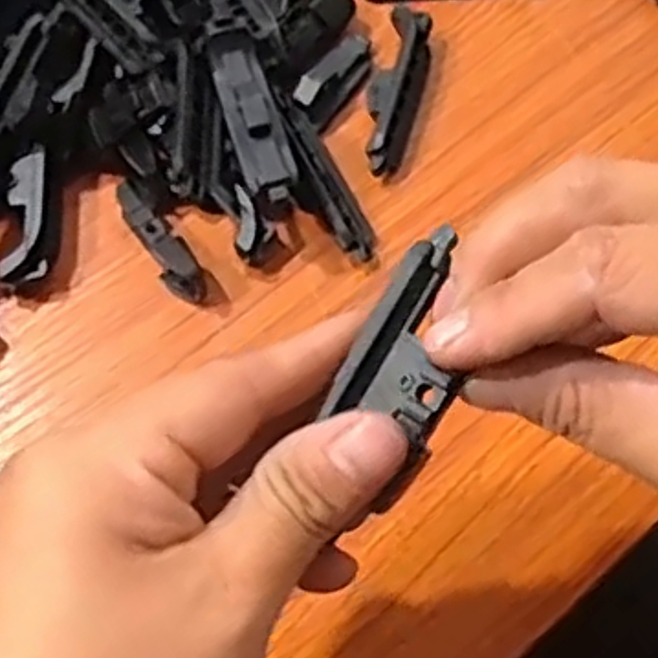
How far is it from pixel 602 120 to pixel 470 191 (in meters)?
0.066

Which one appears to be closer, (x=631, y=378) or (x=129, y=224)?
(x=631, y=378)

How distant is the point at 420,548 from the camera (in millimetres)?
317

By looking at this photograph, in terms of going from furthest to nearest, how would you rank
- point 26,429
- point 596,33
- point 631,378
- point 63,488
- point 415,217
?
point 596,33, point 415,217, point 26,429, point 631,378, point 63,488

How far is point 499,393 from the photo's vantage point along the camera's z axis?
22.0cm

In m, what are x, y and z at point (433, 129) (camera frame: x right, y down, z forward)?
(0.040, -0.077, 0.388)

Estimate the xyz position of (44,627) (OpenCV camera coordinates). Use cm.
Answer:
(-4.8, 5.1, 18.1)

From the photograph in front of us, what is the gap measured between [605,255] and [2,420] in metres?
0.219

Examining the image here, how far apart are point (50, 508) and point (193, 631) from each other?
1.31 inches

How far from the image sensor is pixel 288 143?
1.147 feet

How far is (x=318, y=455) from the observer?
0.205 m

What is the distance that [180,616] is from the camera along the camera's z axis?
0.186 m

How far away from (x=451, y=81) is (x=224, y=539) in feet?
0.830

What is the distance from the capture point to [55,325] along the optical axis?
353 millimetres

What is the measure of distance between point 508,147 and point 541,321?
20.7cm

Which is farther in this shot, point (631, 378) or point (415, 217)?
point (415, 217)

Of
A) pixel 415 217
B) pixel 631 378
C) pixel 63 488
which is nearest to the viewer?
pixel 63 488

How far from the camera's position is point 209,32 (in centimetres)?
36.0

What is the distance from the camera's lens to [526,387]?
21.7 centimetres

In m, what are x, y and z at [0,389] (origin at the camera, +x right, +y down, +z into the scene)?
(-0.107, 0.019, 0.343)

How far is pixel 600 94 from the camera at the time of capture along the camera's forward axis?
40.1 cm

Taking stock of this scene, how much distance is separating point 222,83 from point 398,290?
16.4 centimetres

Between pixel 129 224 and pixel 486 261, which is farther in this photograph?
pixel 129 224
